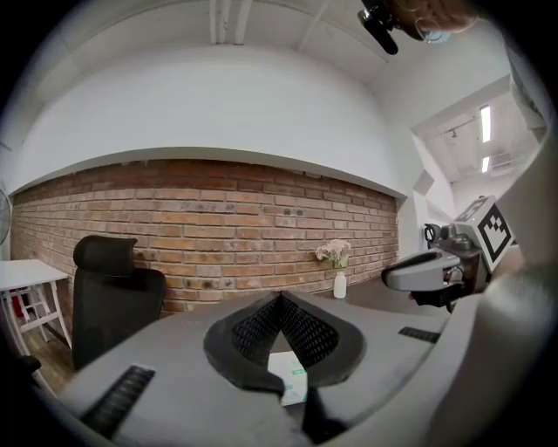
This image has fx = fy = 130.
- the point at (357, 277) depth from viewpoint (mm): 783
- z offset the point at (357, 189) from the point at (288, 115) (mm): 273
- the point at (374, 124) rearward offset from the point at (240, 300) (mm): 827
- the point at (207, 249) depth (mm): 544
